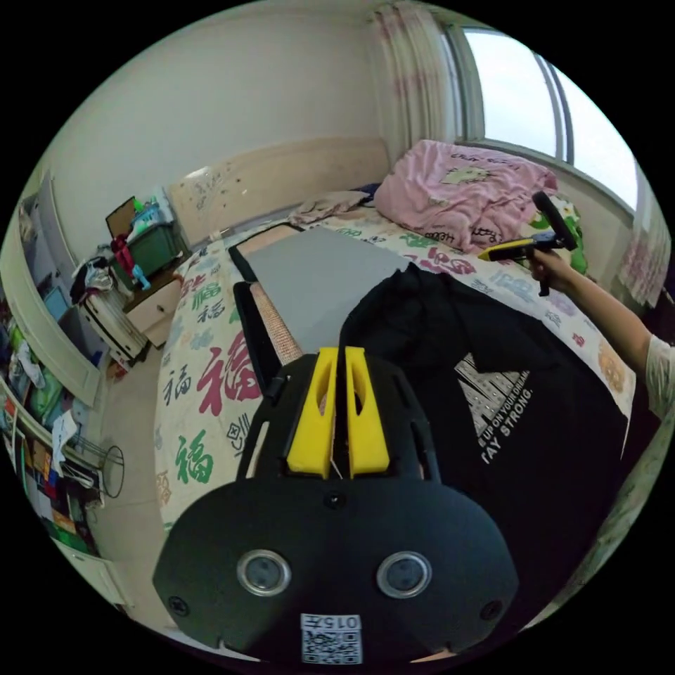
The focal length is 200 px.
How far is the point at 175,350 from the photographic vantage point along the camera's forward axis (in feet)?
2.030

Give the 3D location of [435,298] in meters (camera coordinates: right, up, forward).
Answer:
(0.288, 0.141, 0.550)

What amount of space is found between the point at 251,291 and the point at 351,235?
665 mm

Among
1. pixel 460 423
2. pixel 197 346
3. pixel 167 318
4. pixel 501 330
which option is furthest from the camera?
pixel 167 318

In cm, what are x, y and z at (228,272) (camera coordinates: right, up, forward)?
(-62.5, 40.6, 96.2)

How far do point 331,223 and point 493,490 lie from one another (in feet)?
5.050

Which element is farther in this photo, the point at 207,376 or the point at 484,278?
the point at 484,278

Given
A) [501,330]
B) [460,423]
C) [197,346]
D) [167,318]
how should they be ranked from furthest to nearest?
[167,318] → [197,346] → [501,330] → [460,423]

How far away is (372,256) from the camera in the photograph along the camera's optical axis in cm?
82.3

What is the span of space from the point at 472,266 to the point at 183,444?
1207 mm

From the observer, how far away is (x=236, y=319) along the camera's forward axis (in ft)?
2.124

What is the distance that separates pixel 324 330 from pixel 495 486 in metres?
0.547

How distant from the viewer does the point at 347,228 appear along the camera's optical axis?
3.744ft

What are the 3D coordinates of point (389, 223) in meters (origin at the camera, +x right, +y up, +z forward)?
(0.325, 0.807, 1.146)

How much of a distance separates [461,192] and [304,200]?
1.572m

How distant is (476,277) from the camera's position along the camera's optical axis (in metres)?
0.661

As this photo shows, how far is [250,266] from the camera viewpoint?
0.956 m

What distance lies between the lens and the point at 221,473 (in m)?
0.330

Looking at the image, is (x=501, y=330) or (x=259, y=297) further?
(x=259, y=297)

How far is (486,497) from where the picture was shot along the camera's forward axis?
0.230 m

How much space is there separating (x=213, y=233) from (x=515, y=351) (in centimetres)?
230.0

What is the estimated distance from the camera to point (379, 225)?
1.126 meters

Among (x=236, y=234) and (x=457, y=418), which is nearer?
(x=457, y=418)
